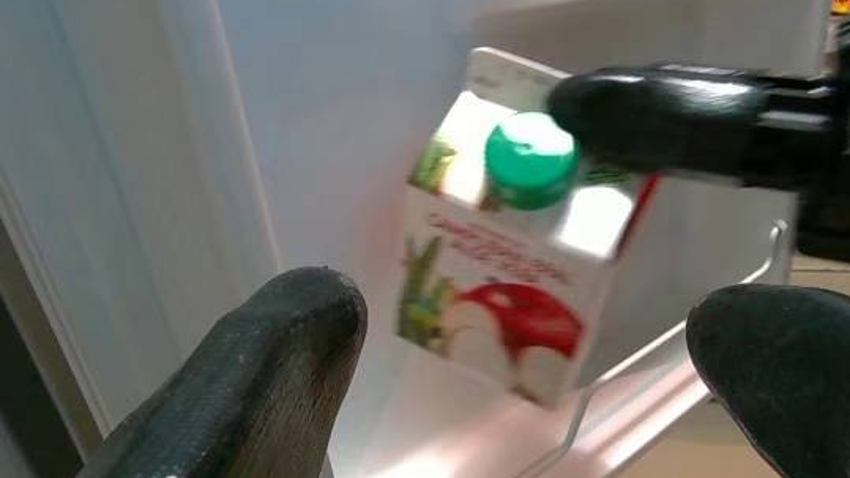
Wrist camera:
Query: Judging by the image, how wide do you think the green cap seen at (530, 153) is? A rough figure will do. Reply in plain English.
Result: The physical width of the green cap seen at (530, 153) comes out to 3 cm.
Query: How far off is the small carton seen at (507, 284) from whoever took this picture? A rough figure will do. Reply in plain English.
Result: The small carton seen at (507, 284) appears at a camera distance of 21 cm.
